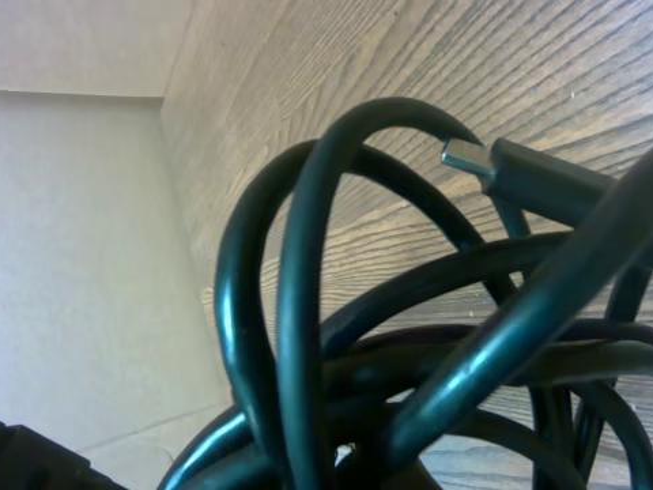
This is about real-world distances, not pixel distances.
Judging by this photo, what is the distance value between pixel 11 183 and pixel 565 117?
878mm

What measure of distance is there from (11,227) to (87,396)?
0.315 m

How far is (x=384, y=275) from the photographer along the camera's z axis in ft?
1.129

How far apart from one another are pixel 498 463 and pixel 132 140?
868mm

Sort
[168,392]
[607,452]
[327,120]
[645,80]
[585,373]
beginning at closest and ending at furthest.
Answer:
[585,373] < [645,80] < [607,452] < [327,120] < [168,392]

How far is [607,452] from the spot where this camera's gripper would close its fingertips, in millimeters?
189

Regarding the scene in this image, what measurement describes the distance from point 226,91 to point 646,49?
1.635ft

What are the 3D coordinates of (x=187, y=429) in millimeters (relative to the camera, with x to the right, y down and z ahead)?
(-262, 348, 849)

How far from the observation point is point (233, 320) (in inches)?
2.71

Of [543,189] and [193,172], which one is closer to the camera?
[543,189]

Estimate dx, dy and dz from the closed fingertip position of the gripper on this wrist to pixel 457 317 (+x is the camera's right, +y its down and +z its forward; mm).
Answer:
(80, 13, 188)

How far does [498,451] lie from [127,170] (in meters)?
0.831

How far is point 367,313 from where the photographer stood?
8.5cm

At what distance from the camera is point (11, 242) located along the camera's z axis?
0.769 metres

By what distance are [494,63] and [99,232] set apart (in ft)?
2.610

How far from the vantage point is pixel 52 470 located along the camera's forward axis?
5.61 inches

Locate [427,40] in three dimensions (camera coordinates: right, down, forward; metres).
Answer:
(0.062, -0.125, 0.265)

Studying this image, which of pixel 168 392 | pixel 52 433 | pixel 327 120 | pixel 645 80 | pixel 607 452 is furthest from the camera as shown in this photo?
pixel 168 392

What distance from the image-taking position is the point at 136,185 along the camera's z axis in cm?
88.3

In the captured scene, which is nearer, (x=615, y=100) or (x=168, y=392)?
(x=615, y=100)

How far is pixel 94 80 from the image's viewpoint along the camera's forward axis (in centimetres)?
76.3

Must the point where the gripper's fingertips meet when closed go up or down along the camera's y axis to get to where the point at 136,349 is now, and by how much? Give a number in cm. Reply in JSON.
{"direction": "down", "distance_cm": 15.7}

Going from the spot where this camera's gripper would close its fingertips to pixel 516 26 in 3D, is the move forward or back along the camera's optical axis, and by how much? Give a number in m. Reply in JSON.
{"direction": "forward", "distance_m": 0.118}

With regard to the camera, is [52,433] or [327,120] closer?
[327,120]

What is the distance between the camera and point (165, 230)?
0.893 m

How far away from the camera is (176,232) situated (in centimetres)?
90.2

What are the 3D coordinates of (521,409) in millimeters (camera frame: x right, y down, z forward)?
(113, 95, 248)
